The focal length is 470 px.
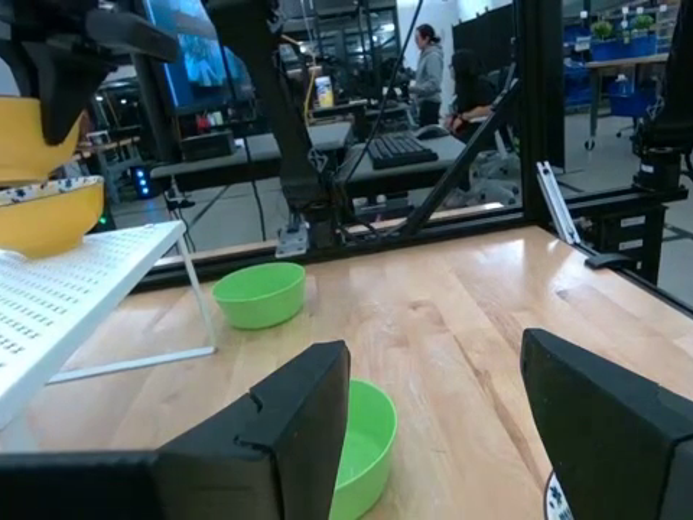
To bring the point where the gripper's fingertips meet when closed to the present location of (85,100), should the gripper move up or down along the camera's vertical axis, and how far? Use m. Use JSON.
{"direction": "up", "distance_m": 0.146}

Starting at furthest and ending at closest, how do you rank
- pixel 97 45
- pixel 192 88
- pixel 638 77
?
pixel 638 77 → pixel 192 88 → pixel 97 45

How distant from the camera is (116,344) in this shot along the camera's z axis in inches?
24.22

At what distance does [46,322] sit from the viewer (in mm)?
293

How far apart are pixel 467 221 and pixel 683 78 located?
0.39m

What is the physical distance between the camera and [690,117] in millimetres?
684

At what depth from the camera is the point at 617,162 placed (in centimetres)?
322.6

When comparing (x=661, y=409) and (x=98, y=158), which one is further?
(x=98, y=158)

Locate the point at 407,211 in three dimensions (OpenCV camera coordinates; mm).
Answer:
(120, -93, 898)

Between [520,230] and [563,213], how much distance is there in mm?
82

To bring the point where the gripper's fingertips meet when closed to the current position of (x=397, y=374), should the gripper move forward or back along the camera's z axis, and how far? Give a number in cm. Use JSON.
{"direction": "forward", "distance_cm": 33.9}

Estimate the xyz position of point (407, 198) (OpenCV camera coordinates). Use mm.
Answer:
(151, -149, 1129)

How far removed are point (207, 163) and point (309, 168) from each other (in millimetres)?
538

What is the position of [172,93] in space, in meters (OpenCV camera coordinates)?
(-0.383, -0.370, 1.074)

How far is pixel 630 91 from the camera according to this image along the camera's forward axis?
3.83 metres

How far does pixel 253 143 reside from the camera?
1.23m

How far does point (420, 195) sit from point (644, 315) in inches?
28.56

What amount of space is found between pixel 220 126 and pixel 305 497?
1.24 metres

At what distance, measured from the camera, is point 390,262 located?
0.73 meters

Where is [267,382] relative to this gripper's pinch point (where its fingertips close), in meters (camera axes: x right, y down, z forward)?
(-0.033, 0.001, -0.028)

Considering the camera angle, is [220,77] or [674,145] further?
[220,77]

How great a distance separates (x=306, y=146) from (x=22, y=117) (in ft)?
1.26

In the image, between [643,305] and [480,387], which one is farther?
[643,305]

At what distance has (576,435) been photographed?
0.254 ft

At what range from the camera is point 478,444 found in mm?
342

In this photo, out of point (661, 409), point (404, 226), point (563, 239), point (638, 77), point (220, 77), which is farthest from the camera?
point (638, 77)

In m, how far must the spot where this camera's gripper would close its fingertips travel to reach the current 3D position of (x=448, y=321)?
0.43
